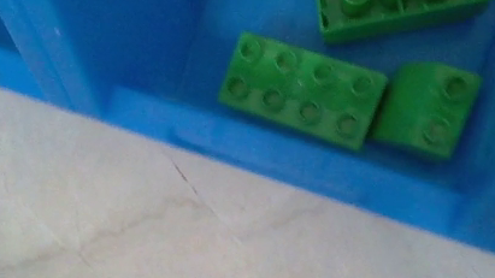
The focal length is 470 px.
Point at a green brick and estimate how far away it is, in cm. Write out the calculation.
Position in the image: (430, 99)
Edge pixels: (410, 149), (442, 65)
Apparent span = √((442 - 410)² + (149 - 65)²) = 90 px
True span ≈ 3.3 cm
Distance from the camera = focal length · true span / apparent span = 470 · 3.3 / 90 = 17.2 cm
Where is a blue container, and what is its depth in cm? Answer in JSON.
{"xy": [106, 12], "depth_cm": 15.2}
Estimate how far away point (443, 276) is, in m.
0.20
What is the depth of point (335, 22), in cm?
19.6
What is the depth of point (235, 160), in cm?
17.4
